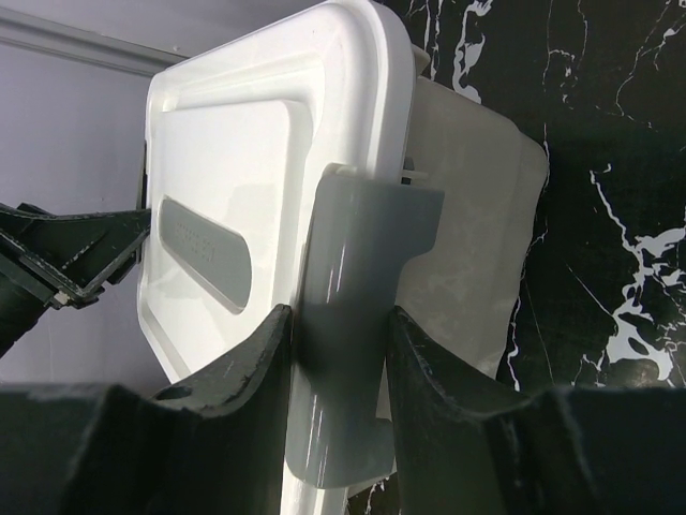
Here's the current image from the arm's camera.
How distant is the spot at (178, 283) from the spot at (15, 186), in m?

0.34 m

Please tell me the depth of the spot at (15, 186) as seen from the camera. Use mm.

469 mm

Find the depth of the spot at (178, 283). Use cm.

28 cm

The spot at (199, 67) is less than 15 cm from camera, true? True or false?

false

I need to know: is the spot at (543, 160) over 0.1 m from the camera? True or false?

true

